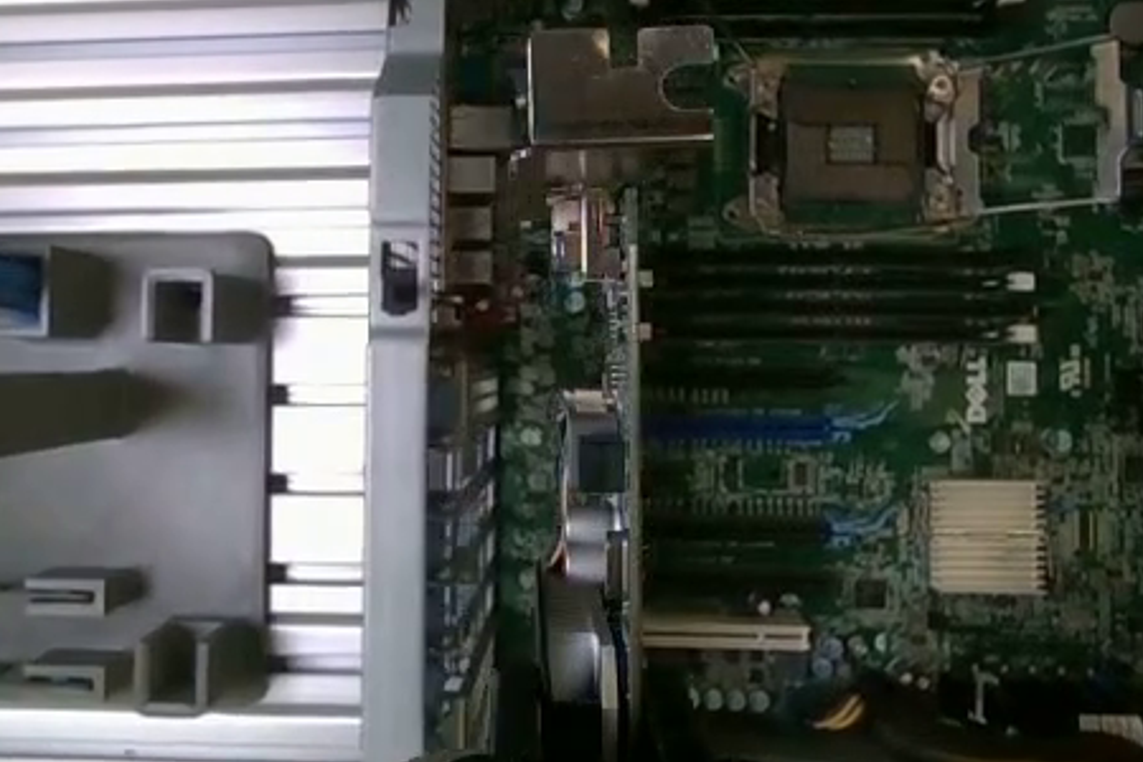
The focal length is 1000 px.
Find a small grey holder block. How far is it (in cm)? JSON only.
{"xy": [191, 664], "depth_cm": 41.6}
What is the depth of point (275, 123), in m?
0.453
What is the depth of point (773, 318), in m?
0.408
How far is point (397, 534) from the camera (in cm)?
26.5
